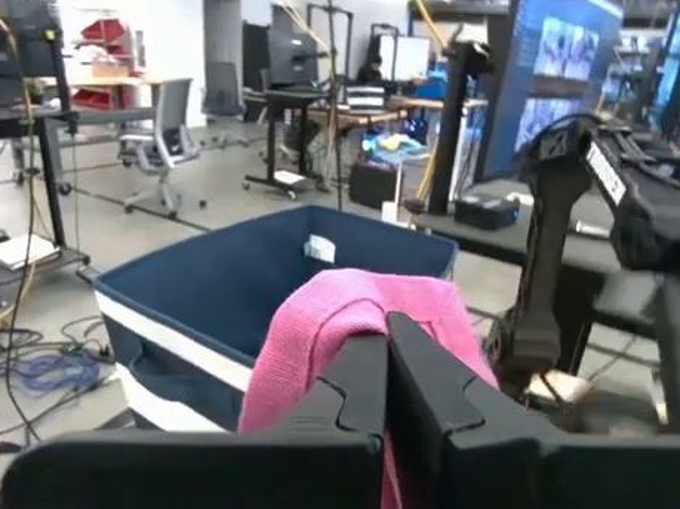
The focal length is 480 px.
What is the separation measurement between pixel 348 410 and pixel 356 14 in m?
4.826

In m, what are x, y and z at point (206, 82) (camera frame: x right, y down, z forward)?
(-1.546, -2.001, 5.576)

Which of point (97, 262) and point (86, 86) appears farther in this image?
point (86, 86)

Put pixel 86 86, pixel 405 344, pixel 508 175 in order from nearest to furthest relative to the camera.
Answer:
1. pixel 405 344
2. pixel 508 175
3. pixel 86 86

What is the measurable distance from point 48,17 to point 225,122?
3.388 meters

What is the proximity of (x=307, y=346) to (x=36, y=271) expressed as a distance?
338.7 cm

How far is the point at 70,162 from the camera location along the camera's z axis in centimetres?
446.8

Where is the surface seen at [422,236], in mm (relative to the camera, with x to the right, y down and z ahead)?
(118, -26, 682)

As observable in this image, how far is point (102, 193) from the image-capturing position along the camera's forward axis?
177.02 inches

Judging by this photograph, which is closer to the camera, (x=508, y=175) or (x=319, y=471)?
(x=319, y=471)

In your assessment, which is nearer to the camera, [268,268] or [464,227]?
[268,268]

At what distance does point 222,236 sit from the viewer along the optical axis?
648mm

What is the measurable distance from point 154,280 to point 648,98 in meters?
5.366

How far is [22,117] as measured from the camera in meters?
2.495

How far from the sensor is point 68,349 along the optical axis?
2333 mm

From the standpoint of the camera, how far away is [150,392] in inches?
19.16

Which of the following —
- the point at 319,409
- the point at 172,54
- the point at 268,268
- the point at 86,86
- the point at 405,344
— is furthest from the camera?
the point at 172,54

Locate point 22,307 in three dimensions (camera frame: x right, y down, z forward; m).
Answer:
(-1.776, 0.295, 2.663)

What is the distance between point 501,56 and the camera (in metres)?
0.921

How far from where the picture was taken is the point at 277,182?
187.48 inches

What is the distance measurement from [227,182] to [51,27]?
102.43 inches

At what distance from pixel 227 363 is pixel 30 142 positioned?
2.853 meters

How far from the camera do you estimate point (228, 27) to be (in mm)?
5343
